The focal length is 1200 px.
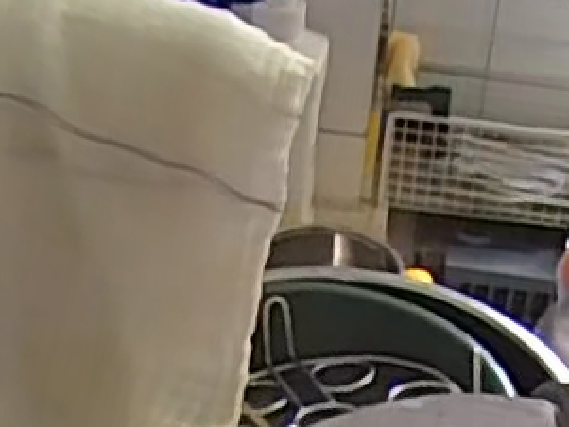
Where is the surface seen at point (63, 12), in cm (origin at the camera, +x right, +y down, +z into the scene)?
(-8.1, -7.4, 44.4)

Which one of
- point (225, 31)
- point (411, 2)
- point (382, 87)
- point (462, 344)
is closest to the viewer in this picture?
point (225, 31)

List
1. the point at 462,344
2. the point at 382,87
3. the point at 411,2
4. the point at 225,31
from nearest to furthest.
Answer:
the point at 225,31
the point at 462,344
the point at 382,87
the point at 411,2

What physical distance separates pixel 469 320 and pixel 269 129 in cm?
39.5

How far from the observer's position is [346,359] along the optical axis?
79.7cm

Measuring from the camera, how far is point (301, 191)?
1041 millimetres

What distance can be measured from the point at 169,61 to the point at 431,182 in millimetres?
640

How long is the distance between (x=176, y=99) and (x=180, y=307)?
0.287 ft

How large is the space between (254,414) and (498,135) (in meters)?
0.374

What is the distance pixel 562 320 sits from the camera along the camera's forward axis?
3.251 ft

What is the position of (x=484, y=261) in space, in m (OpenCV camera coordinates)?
(0.177, 0.043, 1.051)

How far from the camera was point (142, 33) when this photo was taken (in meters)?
0.436

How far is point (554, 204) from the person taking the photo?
41.05 inches

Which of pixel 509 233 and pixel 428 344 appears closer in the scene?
pixel 428 344

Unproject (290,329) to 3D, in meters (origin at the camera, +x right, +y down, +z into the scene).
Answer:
(0.004, 0.079, 0.809)

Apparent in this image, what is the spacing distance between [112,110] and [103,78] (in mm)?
12

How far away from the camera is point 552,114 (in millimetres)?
1155

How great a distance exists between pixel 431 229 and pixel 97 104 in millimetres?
659

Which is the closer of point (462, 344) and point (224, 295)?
point (224, 295)

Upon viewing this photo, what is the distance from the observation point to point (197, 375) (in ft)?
1.608

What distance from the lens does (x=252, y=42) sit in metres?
0.449

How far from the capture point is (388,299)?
81.5 cm
